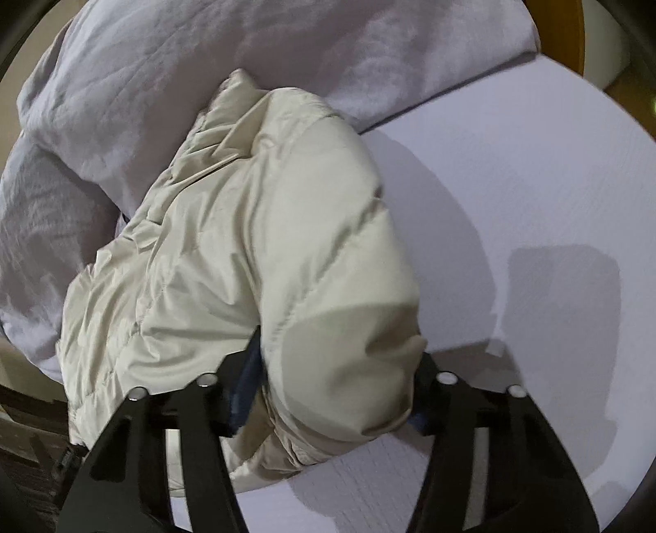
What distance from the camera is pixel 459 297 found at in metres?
0.099

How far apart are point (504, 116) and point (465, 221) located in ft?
0.303

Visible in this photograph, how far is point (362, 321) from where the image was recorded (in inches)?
2.88

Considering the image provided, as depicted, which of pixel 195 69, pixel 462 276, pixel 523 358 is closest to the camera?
pixel 523 358

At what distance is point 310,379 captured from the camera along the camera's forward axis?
7.3cm

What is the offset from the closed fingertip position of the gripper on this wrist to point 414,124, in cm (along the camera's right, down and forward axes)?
(5.6, -13.4, 1.5)

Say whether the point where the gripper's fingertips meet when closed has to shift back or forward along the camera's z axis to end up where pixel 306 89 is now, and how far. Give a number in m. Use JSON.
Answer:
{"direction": "forward", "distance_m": 0.043}

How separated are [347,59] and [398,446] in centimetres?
25.8

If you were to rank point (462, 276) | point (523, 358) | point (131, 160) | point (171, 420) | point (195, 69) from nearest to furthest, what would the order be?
point (171, 420)
point (523, 358)
point (462, 276)
point (195, 69)
point (131, 160)

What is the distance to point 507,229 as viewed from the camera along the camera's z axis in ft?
0.320

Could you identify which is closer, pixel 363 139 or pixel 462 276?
pixel 462 276

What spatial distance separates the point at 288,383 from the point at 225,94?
19.1 cm

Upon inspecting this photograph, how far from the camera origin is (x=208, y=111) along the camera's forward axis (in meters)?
0.159

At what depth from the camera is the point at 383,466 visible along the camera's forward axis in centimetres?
8.5

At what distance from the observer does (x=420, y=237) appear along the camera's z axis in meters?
0.117

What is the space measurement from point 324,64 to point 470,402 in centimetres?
23.3

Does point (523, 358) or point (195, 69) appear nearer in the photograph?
point (523, 358)

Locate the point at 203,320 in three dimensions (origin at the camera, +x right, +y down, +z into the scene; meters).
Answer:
(-0.067, 0.028, 0.121)

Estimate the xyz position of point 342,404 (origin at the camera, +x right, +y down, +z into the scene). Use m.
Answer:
(0.004, 0.041, 0.069)

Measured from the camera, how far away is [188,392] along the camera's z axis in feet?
0.209

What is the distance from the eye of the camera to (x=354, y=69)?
162 mm

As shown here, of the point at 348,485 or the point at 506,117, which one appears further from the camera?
the point at 506,117

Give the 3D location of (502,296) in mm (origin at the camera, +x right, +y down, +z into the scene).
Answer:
(75, 12, 90)

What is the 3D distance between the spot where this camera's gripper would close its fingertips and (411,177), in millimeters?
98

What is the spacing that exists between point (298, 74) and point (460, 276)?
0.629 ft

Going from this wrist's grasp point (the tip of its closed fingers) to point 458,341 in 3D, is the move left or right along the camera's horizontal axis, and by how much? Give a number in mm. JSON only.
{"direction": "right", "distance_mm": 53}

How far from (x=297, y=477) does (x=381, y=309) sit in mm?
104
